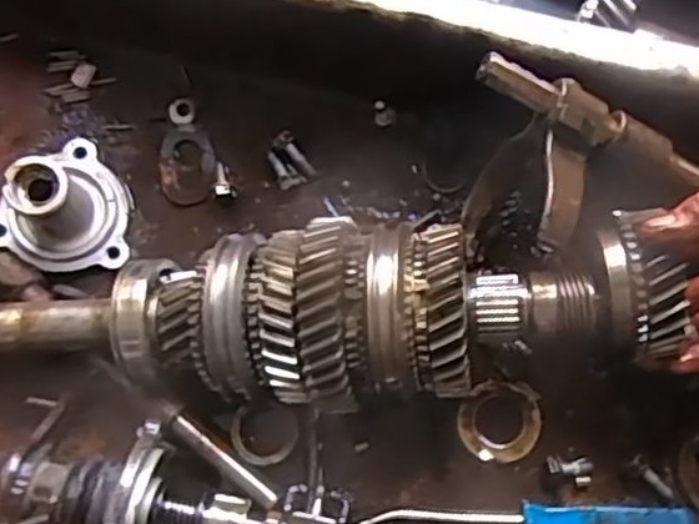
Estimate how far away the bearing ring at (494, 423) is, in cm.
47.1
